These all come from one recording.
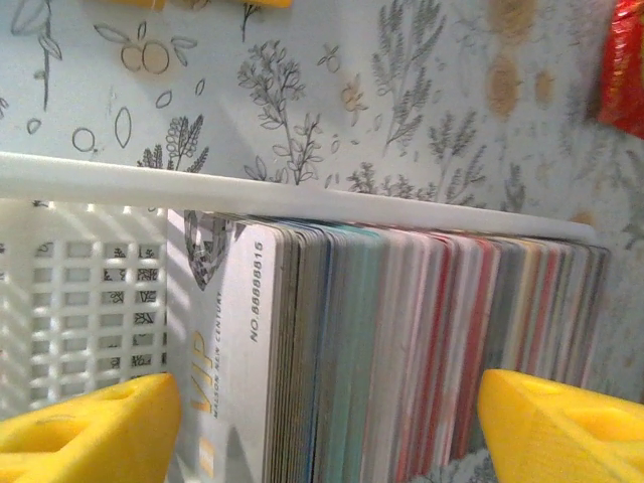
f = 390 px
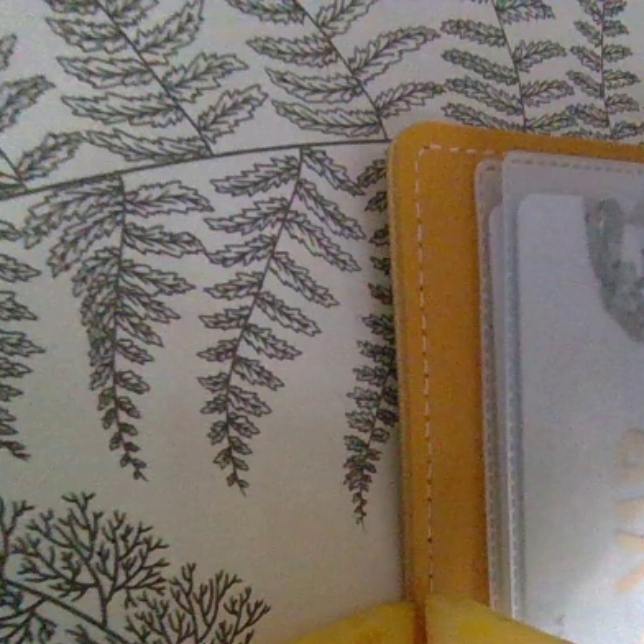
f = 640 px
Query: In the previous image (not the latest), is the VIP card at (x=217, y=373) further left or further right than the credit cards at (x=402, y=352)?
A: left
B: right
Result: A
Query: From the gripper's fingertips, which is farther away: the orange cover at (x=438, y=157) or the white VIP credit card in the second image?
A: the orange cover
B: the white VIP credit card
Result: A
